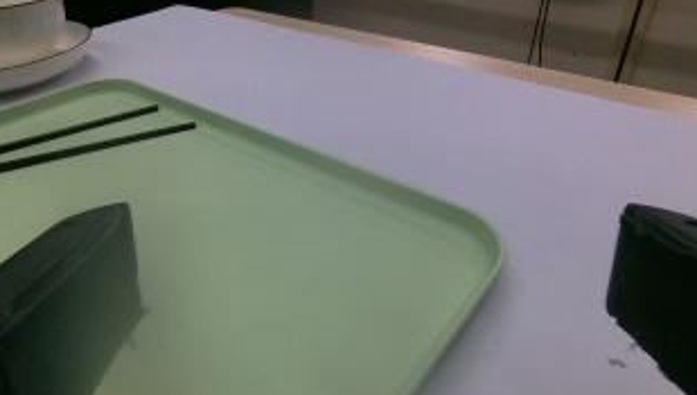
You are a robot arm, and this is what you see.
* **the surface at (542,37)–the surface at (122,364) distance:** 156.4cm
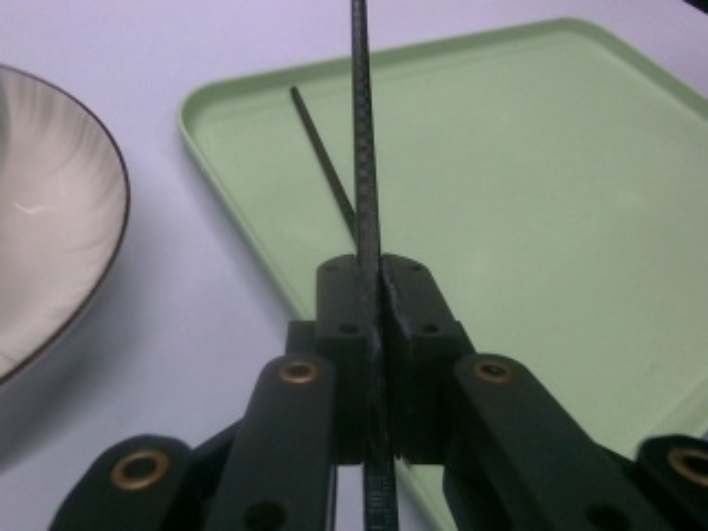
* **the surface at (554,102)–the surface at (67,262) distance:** 32.3cm
